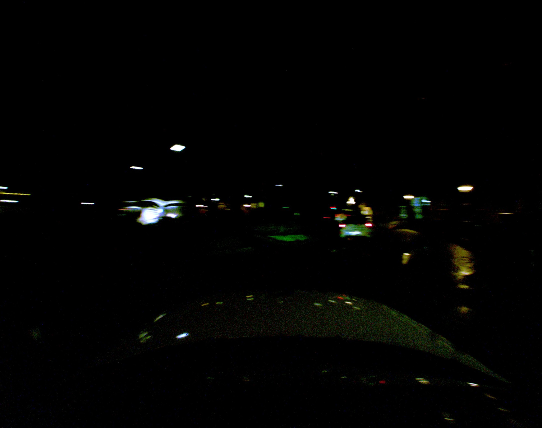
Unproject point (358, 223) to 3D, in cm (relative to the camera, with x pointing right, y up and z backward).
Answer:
(442, -56, -1075)

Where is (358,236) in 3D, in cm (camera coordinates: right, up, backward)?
(441, -124, -1063)

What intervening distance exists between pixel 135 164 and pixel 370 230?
11801 mm

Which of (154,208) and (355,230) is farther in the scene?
(154,208)

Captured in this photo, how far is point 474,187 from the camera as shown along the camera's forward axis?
1776cm

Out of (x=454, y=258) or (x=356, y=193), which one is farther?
(x=356, y=193)

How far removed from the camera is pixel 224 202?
2399 inches

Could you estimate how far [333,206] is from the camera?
4016cm

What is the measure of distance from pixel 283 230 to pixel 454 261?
810cm

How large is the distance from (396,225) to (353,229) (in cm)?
1636

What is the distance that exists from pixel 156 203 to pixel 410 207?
1271 inches

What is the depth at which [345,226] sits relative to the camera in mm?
11101

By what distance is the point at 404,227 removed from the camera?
21323 mm

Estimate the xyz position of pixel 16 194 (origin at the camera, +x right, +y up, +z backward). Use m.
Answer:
(-48.58, 3.39, -38.19)

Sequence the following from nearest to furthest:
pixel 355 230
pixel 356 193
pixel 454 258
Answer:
1. pixel 454 258
2. pixel 355 230
3. pixel 356 193

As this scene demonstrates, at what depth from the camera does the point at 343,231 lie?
11.2m

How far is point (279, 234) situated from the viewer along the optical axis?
40.6ft

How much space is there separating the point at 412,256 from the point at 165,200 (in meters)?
22.3

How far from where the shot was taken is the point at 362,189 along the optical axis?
127ft

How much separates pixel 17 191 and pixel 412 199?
68.5m

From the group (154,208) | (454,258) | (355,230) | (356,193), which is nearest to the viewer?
(454,258)

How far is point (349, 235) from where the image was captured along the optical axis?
35.8 ft
